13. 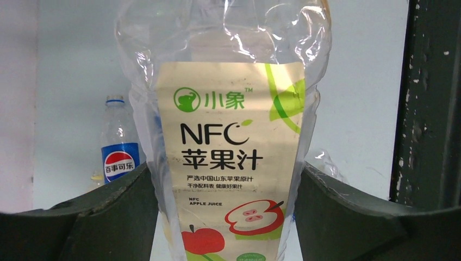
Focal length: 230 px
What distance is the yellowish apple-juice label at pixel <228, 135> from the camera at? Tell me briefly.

Approximately 87 millimetres.

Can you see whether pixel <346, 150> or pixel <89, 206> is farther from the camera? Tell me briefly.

Farther: pixel <346, 150>

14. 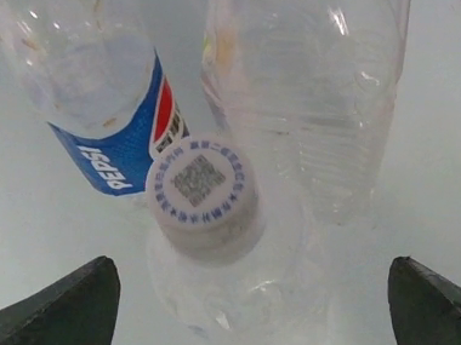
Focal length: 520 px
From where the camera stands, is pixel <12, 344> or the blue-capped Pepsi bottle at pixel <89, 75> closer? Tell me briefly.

Pixel <12, 344>, it seems.

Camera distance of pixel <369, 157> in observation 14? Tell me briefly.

That's 243 millimetres.

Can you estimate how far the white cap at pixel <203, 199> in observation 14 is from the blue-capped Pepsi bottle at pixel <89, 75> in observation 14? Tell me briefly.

Straight line: 94 millimetres.

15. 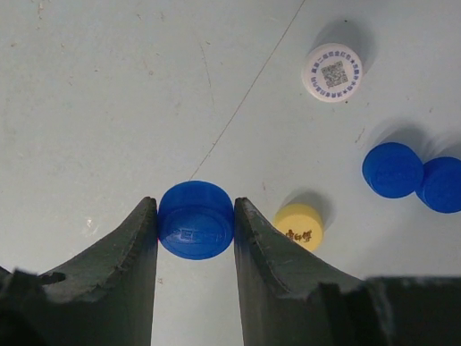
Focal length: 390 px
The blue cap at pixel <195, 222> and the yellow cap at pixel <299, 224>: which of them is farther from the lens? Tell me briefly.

My answer is the yellow cap.

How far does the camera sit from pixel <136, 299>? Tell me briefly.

Roughly 81 millimetres.

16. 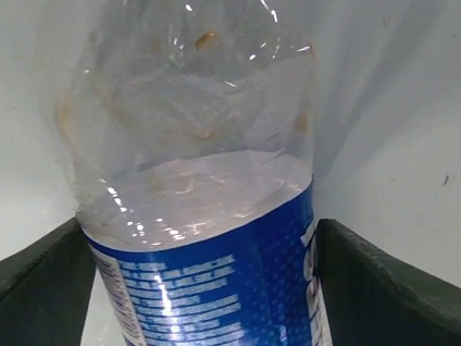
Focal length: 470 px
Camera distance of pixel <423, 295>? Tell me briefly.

I'd say 89 millimetres.

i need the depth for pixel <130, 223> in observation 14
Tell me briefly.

Around 362 millimetres.

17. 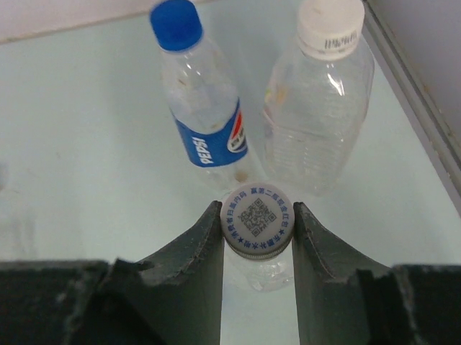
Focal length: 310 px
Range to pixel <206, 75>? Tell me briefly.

I'd say 221 millimetres.

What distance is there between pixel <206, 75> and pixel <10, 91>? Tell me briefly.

approx 420 millimetres

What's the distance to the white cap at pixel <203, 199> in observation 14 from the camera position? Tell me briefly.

It's 132 millimetres away.

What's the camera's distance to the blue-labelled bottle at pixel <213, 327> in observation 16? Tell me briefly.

111 millimetres or so.

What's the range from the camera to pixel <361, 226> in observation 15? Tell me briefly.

Approximately 246 millimetres.

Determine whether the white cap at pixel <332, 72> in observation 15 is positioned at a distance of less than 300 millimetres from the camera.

yes

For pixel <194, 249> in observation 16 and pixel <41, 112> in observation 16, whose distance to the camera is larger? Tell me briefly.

Pixel <41, 112> in observation 16, by depth.

